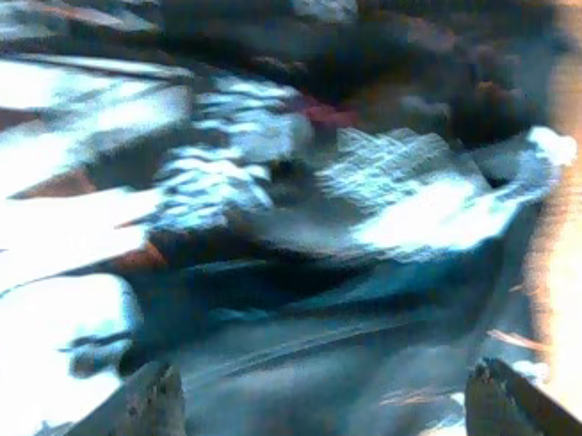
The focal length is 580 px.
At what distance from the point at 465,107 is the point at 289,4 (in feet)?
0.224

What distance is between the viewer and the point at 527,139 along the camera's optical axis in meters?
0.202

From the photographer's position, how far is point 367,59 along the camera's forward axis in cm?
18.3

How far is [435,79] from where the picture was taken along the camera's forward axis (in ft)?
0.615

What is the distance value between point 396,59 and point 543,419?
0.453 feet

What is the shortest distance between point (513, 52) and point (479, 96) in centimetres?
2.0

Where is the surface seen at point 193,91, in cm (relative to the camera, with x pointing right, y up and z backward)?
(-2.9, 3.8, -17.3)

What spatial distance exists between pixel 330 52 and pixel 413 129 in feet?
0.122

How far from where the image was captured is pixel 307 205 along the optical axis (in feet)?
0.607

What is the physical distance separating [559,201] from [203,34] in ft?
0.493

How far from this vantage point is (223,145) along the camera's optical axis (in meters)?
0.177

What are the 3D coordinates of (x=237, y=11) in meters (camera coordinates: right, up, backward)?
(-0.016, 0.063, -0.173)

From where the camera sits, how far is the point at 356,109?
0.184 meters

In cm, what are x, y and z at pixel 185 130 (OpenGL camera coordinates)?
(-3.1, 2.6, -17.5)

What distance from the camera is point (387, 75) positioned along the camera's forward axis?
0.606 ft

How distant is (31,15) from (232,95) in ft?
0.195

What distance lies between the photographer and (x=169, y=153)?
0.175 meters

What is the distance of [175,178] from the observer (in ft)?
0.580
